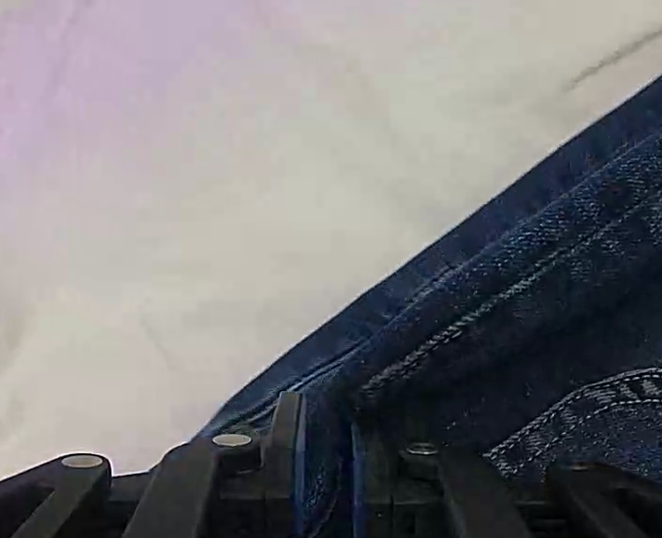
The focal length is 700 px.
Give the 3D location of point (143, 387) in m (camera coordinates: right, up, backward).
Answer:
(-0.077, -0.049, -0.274)

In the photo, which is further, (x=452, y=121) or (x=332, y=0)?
(x=332, y=0)

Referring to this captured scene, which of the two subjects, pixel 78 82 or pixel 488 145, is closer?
pixel 488 145

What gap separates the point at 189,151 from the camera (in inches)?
12.69

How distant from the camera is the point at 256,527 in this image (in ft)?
0.31

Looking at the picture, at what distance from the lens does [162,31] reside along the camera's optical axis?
378 millimetres

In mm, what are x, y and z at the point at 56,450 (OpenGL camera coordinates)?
(-121, -80, -279)

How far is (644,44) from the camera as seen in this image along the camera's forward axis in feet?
0.77

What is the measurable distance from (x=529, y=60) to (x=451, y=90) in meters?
0.03

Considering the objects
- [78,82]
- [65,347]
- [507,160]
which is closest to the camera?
[507,160]

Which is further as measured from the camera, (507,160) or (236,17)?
(236,17)

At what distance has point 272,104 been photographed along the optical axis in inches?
12.23

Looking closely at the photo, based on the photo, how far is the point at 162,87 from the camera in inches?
13.96

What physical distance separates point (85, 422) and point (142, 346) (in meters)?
0.04

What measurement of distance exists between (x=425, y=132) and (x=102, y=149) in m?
0.18

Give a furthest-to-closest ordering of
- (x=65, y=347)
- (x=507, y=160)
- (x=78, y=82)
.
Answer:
(x=78, y=82), (x=65, y=347), (x=507, y=160)

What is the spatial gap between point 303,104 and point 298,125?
0.01 meters

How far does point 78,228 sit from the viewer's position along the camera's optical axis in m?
0.34

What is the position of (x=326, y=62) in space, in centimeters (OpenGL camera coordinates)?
(-0.2, 9.5, -30.7)

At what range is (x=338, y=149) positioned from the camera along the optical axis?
282 mm

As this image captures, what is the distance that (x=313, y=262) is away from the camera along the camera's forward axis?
10.35 inches

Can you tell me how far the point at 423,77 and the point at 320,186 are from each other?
63 mm

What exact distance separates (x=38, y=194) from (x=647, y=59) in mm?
318
